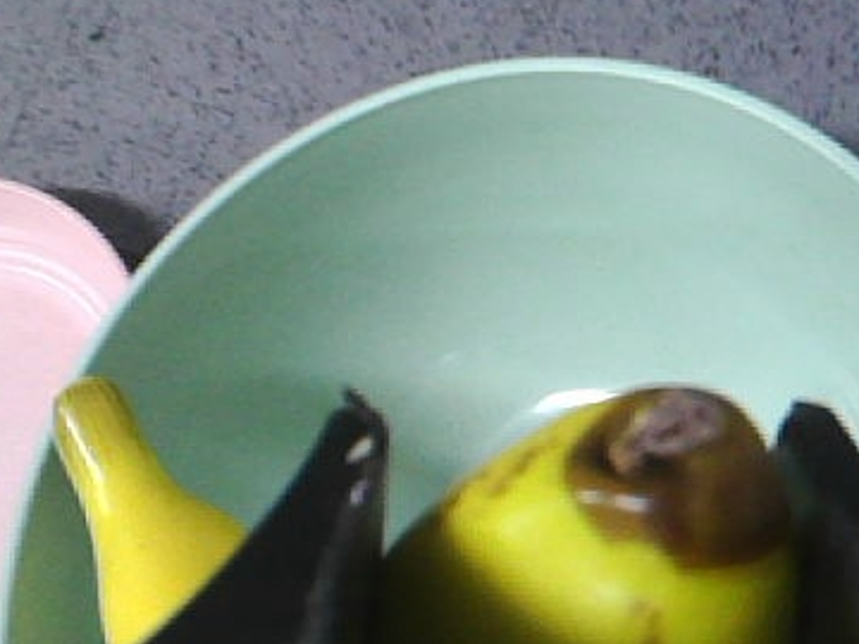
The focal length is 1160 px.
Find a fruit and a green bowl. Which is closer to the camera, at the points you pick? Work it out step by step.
Fruit: pixel (583, 614), depth ≈ 8.4 cm
Green bowl: pixel (499, 244), depth ≈ 29.1 cm
Depths: 8.4 < 29.1
Closer: fruit
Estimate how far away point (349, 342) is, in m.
0.291
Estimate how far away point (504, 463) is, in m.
0.098
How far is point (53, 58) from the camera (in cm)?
42.8
